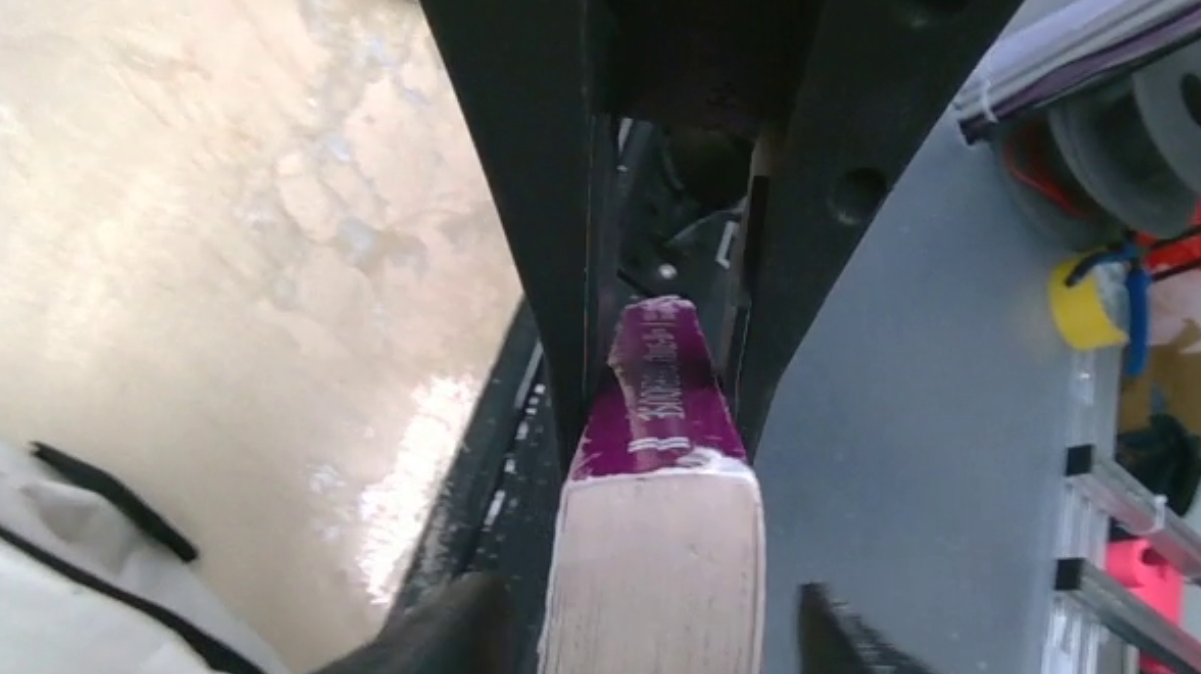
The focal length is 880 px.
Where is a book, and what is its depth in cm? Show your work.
Location: (654, 619)
Endpoints: (549, 609), (760, 643)
Size in the image = sqrt((760 - 549)^2 + (643 - 609)^2) = 214 px
Physical size: about 2.5 cm
Distance = focal length * physical size / size in the image = 880 * 2.5 / 214 = 10.3 cm
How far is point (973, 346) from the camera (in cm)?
75.2
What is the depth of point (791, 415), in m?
0.591
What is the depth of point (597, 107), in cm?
12.2
